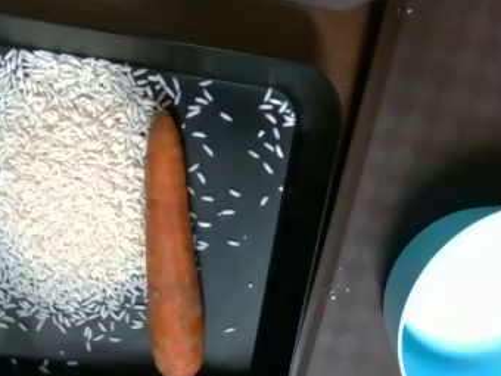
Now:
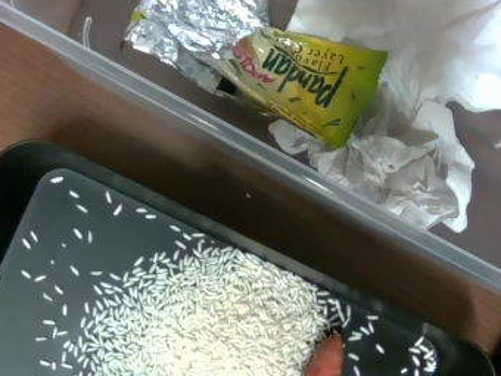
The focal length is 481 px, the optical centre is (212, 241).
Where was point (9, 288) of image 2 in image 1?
out of view
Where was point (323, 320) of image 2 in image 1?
[150, 103]
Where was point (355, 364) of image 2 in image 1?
[204, 143]
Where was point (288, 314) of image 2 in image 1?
[106, 108]
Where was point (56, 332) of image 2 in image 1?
out of view
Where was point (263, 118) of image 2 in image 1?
out of view
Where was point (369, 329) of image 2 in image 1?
[206, 98]
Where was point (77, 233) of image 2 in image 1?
out of view
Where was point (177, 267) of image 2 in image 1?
out of view
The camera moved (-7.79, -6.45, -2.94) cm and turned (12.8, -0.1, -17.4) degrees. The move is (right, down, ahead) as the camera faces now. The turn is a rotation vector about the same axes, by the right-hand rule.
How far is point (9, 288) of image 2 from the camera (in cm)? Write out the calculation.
Same point in image 1: out of view, so can't triangulate
Depth: about 26.2 cm
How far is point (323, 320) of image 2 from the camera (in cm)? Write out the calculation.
Same point in image 1: (150, 103)
Lens distortion: small
With the camera's turn undone = (150, 103) rotated by (-12.8, 0.1, 17.4) degrees = (180, 201)
Parallax in x = 180 - 323 = -143 px
Pixels from centre = 180 - 212 = -32 px
Depth = (focal length * move right - pixels from centre * move ahead) / parallax = (481 * (-7.79) - (-32) * (-2.94)) / (-143) = (-3746.99 - 94.08) / (-143) = -3841.07 / (-143) = 26.9 cm
